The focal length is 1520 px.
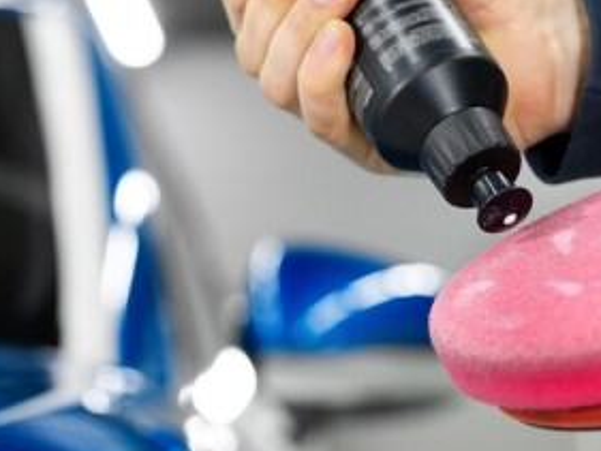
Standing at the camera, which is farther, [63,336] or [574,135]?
[63,336]

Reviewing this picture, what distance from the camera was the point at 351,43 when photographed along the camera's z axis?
990mm

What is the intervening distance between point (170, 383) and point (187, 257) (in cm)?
52

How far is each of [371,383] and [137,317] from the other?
44cm

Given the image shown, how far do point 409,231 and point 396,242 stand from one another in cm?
9

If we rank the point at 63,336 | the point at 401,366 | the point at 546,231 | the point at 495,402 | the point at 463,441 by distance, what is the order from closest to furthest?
the point at 495,402 < the point at 546,231 < the point at 63,336 < the point at 401,366 < the point at 463,441

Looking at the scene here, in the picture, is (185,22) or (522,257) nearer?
(522,257)

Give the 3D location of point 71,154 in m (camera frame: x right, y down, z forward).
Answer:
(-0.24, -0.07, 1.63)

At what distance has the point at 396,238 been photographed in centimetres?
844

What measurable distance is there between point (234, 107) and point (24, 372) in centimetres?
777

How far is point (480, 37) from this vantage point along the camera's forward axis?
102 centimetres

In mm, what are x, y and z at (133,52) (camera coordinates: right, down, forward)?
(-1014, -1063, 9443)

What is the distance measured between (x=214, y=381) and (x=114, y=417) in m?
0.62

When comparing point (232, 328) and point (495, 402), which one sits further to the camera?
point (232, 328)

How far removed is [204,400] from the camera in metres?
1.48

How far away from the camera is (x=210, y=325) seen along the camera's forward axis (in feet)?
6.13

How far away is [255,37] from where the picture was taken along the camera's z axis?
1107 millimetres

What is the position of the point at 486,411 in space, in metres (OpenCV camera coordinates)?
(0.97, 0.97, 7.83)

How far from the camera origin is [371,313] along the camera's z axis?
1693 mm

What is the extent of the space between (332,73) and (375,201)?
7522 mm

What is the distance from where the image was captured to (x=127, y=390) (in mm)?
1222

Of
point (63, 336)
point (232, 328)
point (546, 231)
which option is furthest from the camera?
point (232, 328)

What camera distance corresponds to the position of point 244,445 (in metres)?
1.45
